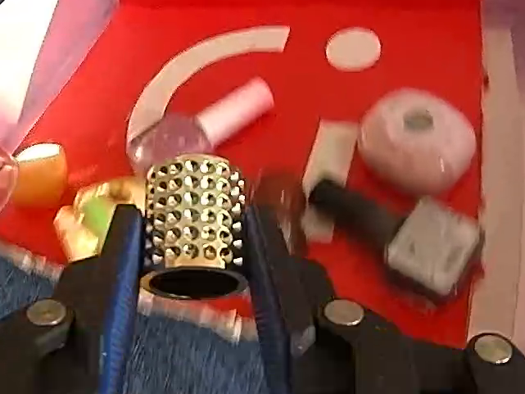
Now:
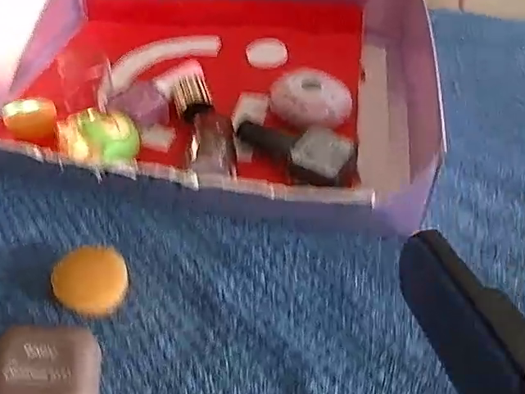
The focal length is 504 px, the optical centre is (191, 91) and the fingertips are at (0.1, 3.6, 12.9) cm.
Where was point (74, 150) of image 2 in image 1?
[76, 248]
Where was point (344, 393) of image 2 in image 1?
out of view
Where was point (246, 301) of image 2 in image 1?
out of view
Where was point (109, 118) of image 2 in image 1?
[126, 192]
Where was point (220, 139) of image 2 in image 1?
[285, 220]
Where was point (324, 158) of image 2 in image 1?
[435, 259]
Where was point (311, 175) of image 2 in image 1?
[415, 286]
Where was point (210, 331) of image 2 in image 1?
out of view
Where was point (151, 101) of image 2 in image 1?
[191, 148]
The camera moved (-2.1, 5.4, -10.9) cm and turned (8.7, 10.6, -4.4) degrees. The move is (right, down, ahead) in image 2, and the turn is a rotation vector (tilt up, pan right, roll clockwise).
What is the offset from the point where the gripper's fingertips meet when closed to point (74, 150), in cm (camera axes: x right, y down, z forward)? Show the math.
Match in image 1: (76, 248)
Lens distortion: small
With the camera's turn undone = (76, 248) rotated by (-8.7, -10.6, 4.4) degrees = (-56, 337)
Parallax in y = 337 - 150 = 187 px
Pixels from centre = 337 - 91 = 246 px
Depth = (focal length × move down - pixels from centre × move ahead) / parallax = (504 × 5.4 - 246 × (-10.9)) / 187 = (2721.6 - (-2681.4)) / 187 = 5403 / 187 = 28.9 cm
Right of the camera = (x - centre x) × depth / focal length = (74 - 191) × 28.9 / 504 = -6.7 cm
Down from the camera = (y - centre y) × depth / focal length = (150 - 91) × 28.9 / 504 = 3.4 cm
From the fingertips = (right, down, depth) - fingertips = (-6.7, 3.4, 28.9) - (0.1, 3.6, 12.9) = (-6.8, -0.2, 16.0) cm
Is that point where the fingertips would close? no
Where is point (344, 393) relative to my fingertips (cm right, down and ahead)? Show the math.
Match in image 1: out of view, so can't triangulate
Estimated depth ≈ 17.9 cm
Right of the camera ≈ 6.5 cm
Down from the camera ≈ 12.9 cm
From the fingertips = (right, down, depth) - fingertips = (6.5, 12.9, 17.9) - (0.1, 3.6, 12.9) = (6.4, 9.3, 5.0) cm
Is that point where the fingertips would close? no
